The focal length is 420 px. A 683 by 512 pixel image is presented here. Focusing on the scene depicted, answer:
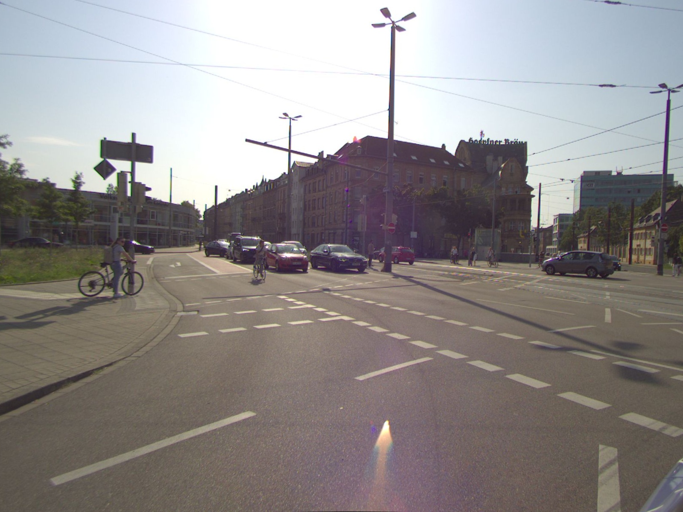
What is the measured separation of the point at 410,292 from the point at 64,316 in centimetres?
951

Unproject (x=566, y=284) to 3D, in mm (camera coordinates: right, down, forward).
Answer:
(10314, 1243, 19166)

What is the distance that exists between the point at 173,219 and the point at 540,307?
248 feet

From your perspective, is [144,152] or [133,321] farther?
[144,152]

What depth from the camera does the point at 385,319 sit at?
879 centimetres

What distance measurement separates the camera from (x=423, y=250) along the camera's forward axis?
73743mm

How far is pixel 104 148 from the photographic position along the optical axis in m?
12.1

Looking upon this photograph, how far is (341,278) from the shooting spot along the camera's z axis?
18.6m

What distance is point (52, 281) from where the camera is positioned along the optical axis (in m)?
13.8

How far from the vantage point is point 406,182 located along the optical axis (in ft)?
206

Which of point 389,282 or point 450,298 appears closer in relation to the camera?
point 450,298

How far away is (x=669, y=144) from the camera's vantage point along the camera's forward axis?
3173 centimetres

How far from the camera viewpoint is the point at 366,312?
9776mm

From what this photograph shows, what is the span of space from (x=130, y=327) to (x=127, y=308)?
7.87 feet

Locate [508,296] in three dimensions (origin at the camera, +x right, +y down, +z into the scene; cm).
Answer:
(527, 122, 1327)

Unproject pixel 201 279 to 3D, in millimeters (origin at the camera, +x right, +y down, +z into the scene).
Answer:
(-5815, 928, 17769)

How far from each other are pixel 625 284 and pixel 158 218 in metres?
65.2

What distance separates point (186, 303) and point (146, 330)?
3.59 meters

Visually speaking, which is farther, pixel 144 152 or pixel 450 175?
pixel 450 175

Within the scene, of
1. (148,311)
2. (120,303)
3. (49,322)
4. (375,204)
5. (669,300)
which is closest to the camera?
(49,322)

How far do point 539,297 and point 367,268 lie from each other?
1350 centimetres

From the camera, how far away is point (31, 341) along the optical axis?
253 inches

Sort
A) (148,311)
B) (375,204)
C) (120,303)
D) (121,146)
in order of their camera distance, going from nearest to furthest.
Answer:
1. (148,311)
2. (120,303)
3. (121,146)
4. (375,204)
